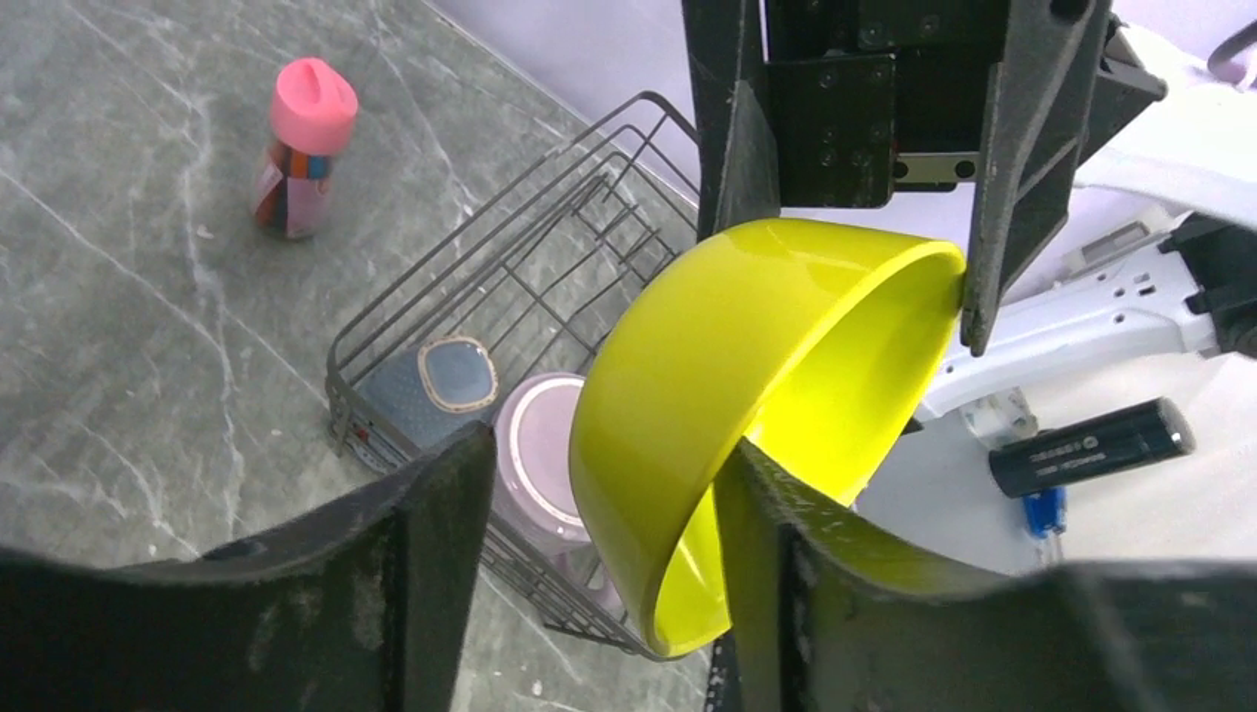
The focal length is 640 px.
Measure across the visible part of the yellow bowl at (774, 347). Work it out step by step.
Actual size ≈ 8.4 cm
Edge pixels: (599, 548), (904, 236)
Size in pixels = √((904 - 599)² + (548 - 236)²) = 436 px
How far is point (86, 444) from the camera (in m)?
0.328
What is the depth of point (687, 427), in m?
0.110
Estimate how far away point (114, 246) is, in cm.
37.4
